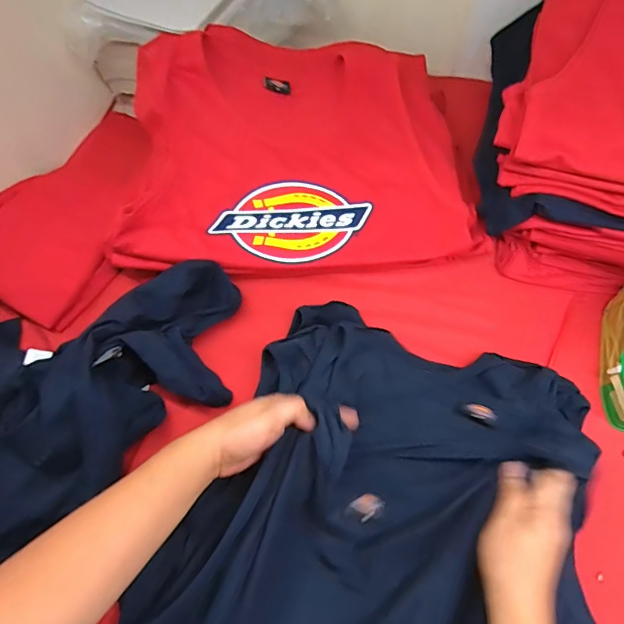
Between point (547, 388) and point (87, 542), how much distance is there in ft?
1.641

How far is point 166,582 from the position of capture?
46.3cm

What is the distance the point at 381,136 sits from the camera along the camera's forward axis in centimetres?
67.1

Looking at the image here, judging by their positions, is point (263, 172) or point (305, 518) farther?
point (263, 172)

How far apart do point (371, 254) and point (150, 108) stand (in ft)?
1.376

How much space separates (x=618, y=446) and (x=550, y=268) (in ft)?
0.798

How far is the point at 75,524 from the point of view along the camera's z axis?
1.184 ft

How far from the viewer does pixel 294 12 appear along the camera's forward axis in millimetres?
793

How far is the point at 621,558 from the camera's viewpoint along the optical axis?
47.4 cm

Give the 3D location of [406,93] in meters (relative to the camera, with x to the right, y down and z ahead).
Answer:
(0.144, -0.333, 0.669)

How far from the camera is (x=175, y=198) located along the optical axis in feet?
2.135

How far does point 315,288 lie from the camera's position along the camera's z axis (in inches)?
25.21

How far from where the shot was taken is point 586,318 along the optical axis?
605 millimetres

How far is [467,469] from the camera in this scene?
0.480 m

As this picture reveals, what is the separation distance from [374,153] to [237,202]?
0.222m

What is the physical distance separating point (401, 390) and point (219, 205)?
1.235 ft

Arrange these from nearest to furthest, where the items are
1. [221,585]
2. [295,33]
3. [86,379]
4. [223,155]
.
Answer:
[221,585], [86,379], [223,155], [295,33]

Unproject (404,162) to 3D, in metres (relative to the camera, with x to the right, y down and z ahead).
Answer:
(0.139, -0.224, 0.655)

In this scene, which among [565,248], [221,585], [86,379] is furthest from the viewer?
[565,248]

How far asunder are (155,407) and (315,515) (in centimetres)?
25.1

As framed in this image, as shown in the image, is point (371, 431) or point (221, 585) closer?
point (221, 585)

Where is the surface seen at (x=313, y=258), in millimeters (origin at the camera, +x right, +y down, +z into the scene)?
(2, -79, 642)

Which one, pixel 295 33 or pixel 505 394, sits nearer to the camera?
pixel 505 394
